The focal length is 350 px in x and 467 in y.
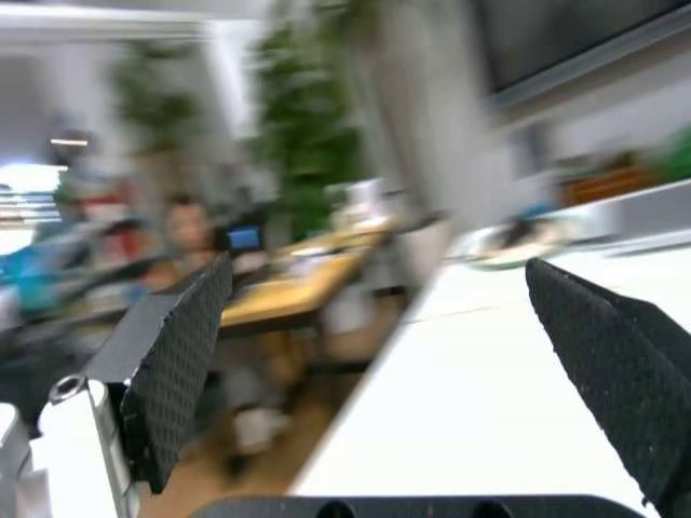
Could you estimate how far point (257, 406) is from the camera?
1898 mm

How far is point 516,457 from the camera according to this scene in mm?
330

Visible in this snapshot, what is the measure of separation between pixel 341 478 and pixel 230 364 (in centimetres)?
151.7

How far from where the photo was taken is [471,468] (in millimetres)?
339

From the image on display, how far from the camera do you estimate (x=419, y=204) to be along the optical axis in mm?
2731

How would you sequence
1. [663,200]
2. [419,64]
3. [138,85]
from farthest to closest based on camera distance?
[138,85], [419,64], [663,200]

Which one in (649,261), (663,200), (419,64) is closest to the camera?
(649,261)

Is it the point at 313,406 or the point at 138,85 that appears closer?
the point at 313,406

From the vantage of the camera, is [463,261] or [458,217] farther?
[458,217]

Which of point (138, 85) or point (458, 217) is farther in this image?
point (138, 85)

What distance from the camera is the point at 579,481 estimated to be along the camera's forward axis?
0.288 meters

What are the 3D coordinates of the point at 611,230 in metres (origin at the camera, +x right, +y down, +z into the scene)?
(0.445, -0.037, 0.579)

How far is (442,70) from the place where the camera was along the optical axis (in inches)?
95.51

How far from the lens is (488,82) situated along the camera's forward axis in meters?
2.185

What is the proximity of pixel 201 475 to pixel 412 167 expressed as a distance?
6.881 feet

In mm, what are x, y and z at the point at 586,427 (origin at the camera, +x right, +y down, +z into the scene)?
(227, 118, 325)

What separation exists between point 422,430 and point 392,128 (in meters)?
2.455

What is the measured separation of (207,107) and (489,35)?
253.8cm

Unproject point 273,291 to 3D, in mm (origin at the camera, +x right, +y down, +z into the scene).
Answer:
(-267, 90, 1320)

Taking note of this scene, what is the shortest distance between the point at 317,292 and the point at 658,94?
2.041 metres

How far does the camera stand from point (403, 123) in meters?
2.638

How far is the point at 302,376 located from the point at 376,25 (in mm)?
1979

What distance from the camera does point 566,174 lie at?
1.933 metres
